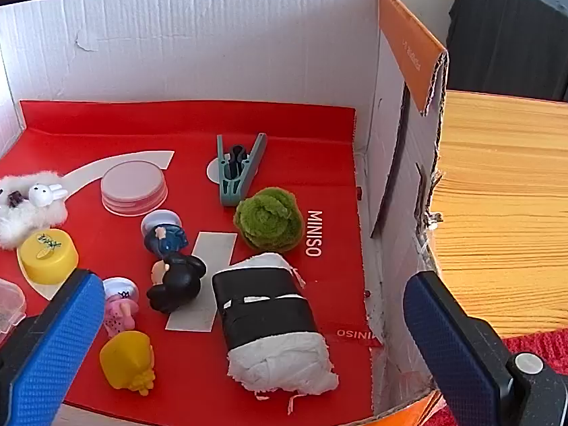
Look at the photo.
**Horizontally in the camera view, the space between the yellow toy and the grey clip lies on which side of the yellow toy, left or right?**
right

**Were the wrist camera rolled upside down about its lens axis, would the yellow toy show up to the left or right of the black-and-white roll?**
right

